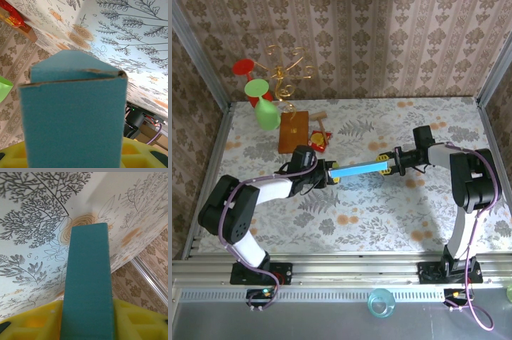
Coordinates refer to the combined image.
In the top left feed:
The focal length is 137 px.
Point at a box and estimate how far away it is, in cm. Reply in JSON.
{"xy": [72, 115], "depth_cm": 4.8}
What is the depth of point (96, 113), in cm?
4.9
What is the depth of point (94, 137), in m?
0.050
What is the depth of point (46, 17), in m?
0.186
